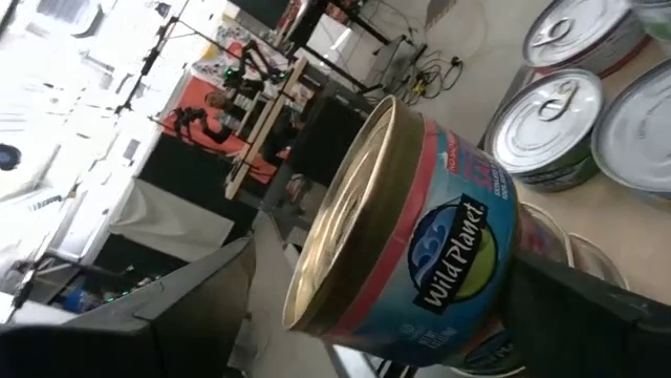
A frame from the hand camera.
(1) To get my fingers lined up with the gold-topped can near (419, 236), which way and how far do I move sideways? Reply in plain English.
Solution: 0.011 meters to the right to line up with the gold-topped can near (419, 236).
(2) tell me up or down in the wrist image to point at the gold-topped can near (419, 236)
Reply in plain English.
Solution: Move the hand up.
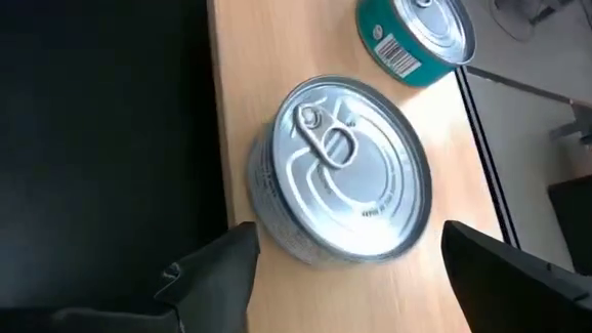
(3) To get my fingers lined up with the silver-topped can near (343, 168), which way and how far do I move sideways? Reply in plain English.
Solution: 0.003 meters to the left to line up with the silver-topped can near (343, 168).
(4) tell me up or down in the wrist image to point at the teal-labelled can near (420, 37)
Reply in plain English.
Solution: Move the hand up.
